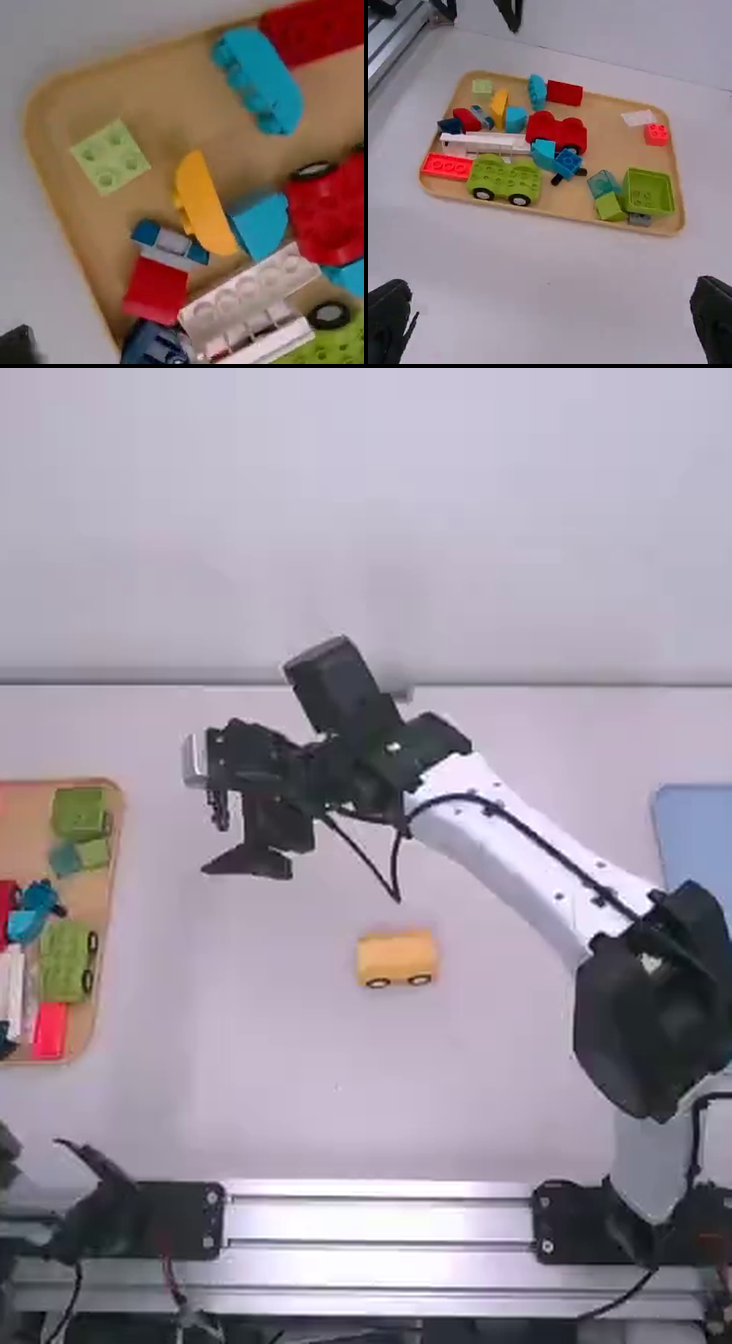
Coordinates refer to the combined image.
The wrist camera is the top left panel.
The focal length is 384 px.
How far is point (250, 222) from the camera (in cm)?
22.0
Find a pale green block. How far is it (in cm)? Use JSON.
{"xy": [110, 158], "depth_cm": 21.1}
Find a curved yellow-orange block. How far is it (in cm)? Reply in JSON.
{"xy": [203, 203], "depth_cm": 21.2}
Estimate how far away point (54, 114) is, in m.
0.218
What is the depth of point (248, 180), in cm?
24.8
